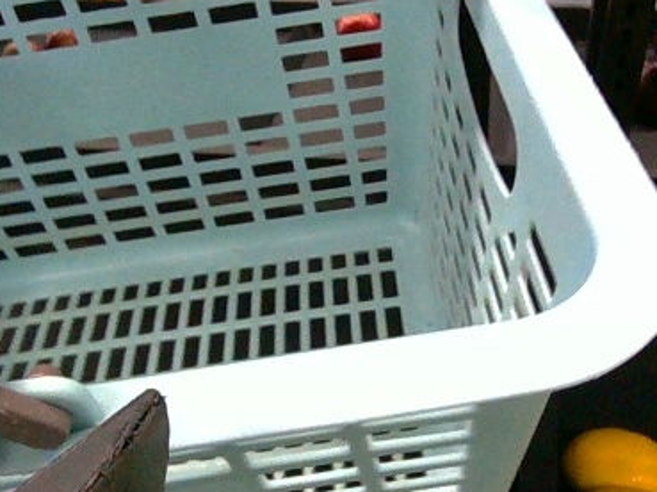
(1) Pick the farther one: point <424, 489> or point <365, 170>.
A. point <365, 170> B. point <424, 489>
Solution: A
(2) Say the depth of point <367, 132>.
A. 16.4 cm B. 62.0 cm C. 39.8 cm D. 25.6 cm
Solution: C
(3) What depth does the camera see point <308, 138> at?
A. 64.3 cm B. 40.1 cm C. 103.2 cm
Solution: B
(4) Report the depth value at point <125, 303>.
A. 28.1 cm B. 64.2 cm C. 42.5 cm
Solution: C
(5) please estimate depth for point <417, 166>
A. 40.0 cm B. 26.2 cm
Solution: A
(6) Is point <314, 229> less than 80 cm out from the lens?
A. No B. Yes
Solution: B
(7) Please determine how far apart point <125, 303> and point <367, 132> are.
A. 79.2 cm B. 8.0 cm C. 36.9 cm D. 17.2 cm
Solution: D
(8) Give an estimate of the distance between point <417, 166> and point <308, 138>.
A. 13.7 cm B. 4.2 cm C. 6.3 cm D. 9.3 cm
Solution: C
